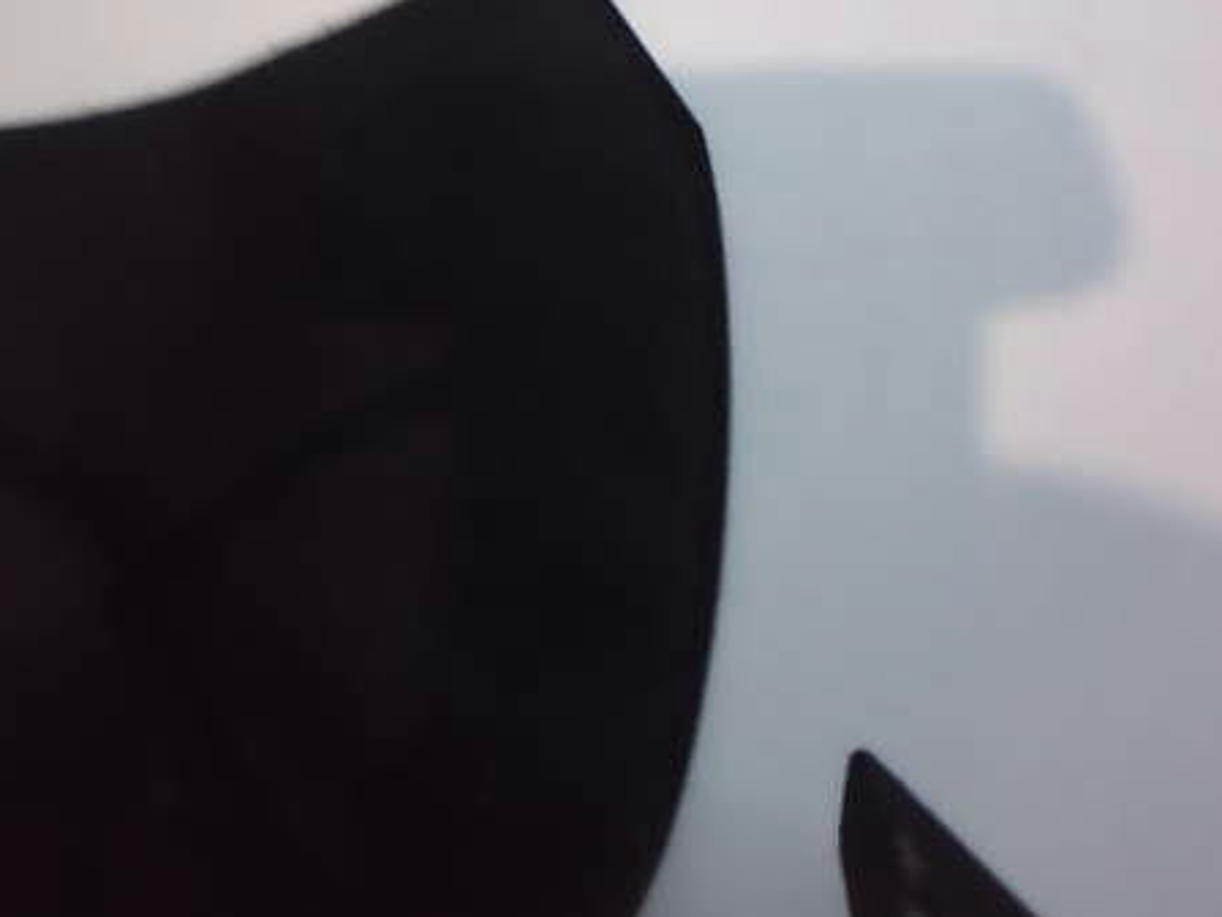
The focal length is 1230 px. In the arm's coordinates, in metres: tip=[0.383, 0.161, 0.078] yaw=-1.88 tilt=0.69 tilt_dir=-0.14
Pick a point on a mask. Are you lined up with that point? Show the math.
Mask: pixel (344, 521)
Where the gripper would land if lowered vertically: (433, 690)
Offset right in the picture ≈ -0.011 m
Offset up in the picture ≈ 0.018 m
Picture right, in the arm's axes = (cos(yaw), sin(yaw)) = (cos(-1.88), sin(-1.88)) = (-0.304, -0.953)
Picture up, in the arm's axes = (-sin(yaw), cos(yaw)) = (0.953, -0.304)
Move = offset right × picture right + offset up × picture up = -0.011 × (-0.304, -0.953) + 0.018 × (0.953, -0.304) = (0.020, 0.005) m
Goal = tip + move = (0.383, 0.161) + (0.020, 0.005) = (0.403, 0.166) m
Length of the move = √(0.020² + 0.005²) = 0.021 m
Lined up (within 0.02 m)? 0.021 ≥ 0.02, so no
